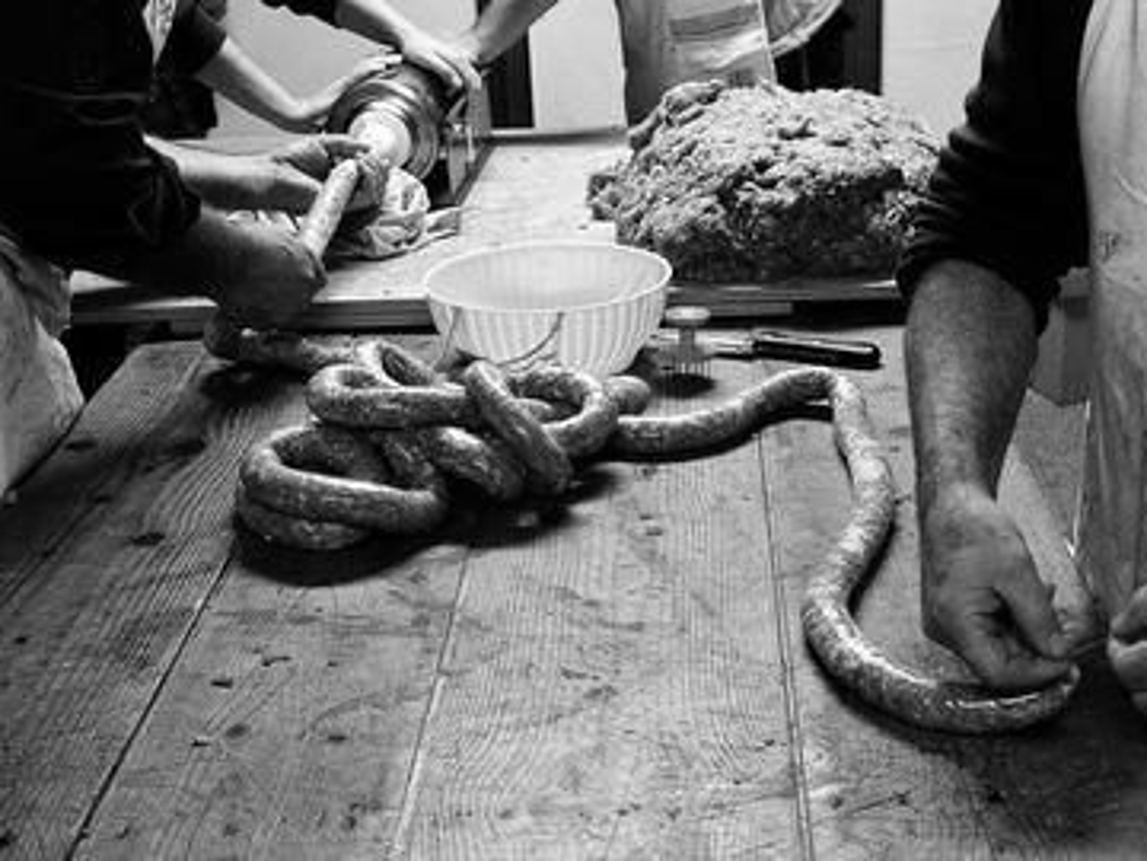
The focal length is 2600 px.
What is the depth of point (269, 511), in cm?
205.0
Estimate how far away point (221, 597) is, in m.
1.973
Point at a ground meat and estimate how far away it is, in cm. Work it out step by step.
Pixel: (769, 183)
Edges: (591, 189), (931, 170)
Size in the image = √((931 - 591)² + (189 - 170)²) = 341 px
Actual size ≈ 34.4 cm
Distance from the camera = focal length × actual size / size in the image = 2600 × 34.4 / 341 = 262.3 cm
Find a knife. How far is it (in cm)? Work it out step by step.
Pixel: (794, 349)
Edges: (696, 339), (880, 355)
Size in the image = √((880 - 696)² + (355 - 339)²) = 185 px
Actual size ≈ 17.7 cm
Distance from the camera = focal length × actual size / size in the image = 2600 × 17.7 / 185 = 248.8 cm
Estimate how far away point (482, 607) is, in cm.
196.2
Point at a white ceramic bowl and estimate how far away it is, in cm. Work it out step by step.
Pixel: (549, 304)
Edges: (425, 294), (664, 301)
Size in the image = √((664 - 425)² + (301 - 294)²) = 239 px
Actual size ≈ 22.1 cm
Distance from the camera = focal length × actual size / size in the image = 2600 × 22.1 / 239 = 240.4 cm
